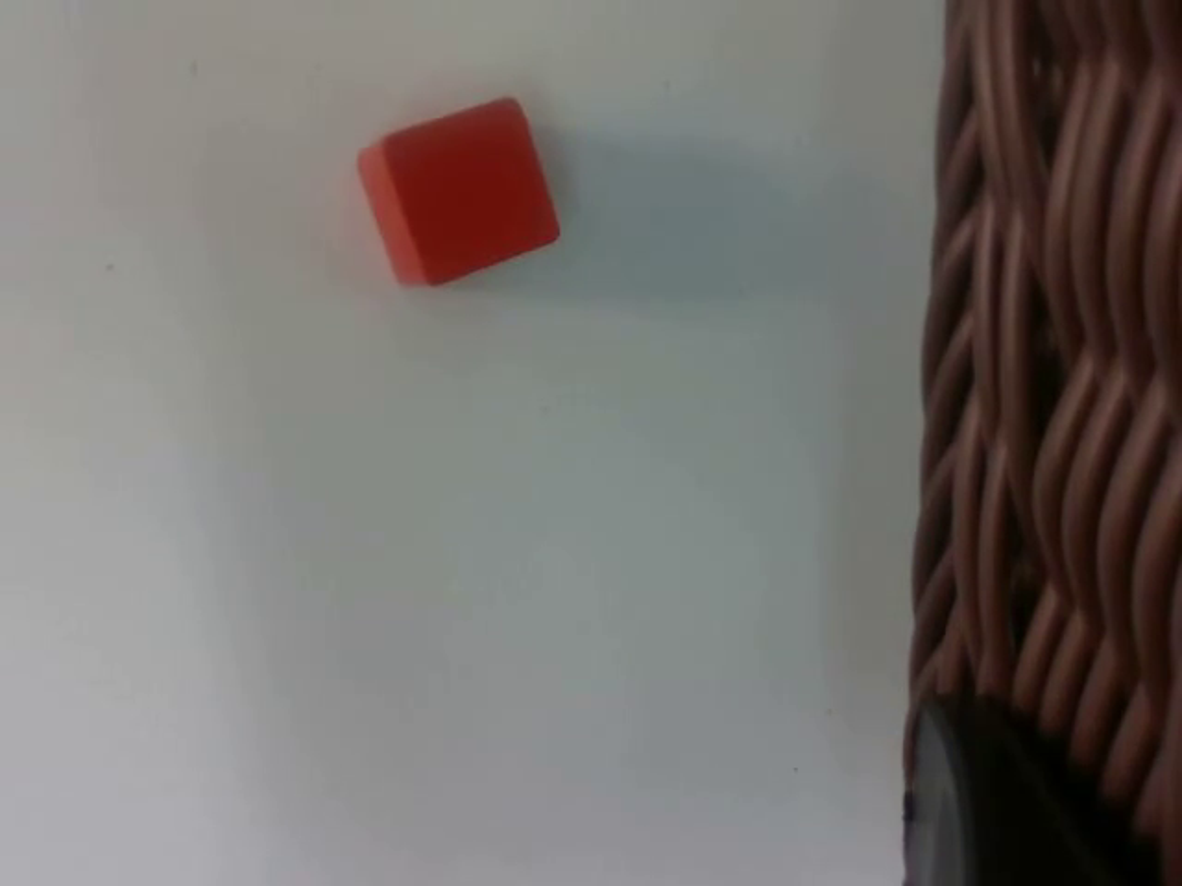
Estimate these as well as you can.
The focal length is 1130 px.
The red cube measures 3.7 centimeters across.
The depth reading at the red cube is 21.9 centimeters.
